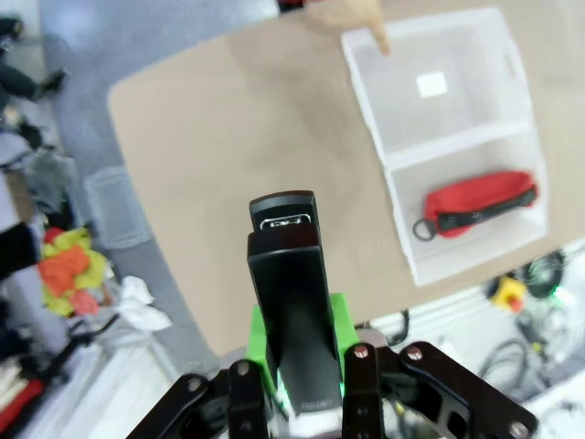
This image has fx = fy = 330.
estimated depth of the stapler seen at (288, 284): 0.118 meters.
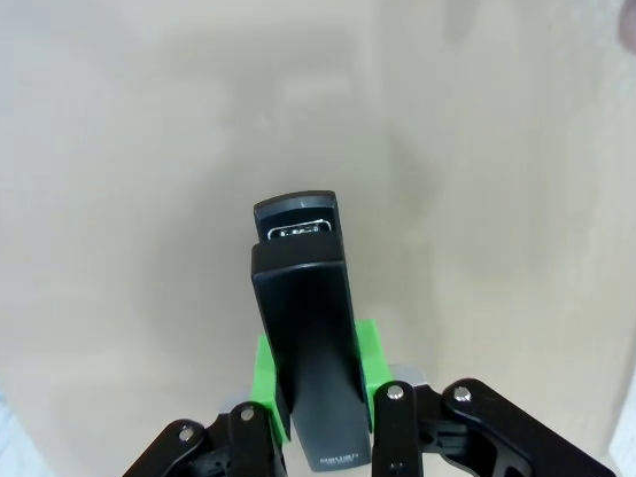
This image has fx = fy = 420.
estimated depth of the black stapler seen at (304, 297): 0.118 meters.
